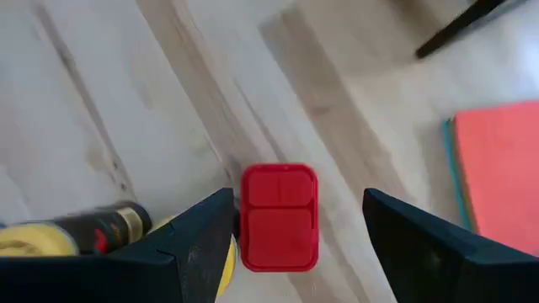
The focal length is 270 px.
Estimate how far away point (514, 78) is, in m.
0.254
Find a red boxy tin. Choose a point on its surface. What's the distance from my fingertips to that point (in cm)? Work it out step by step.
Where the fingertips would meet: pixel (301, 199), depth: about 10.9 cm
Red boxy tin: pixel (280, 185), depth: about 16.6 cm
Ahead = object depth - fingertip depth = 16.6 - 10.9 = 5.7 cm
Right of the fingertips: about -0.7 cm
Down from the fingertips: about 0.1 cm
Total distance = sqrt(ahead^2 + right^2 + down^2) = sqrt(5.7^2 + (-0.7)^2 + 0.1^2) = 5.7 cm
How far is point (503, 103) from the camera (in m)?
0.253
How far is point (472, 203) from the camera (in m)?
0.231
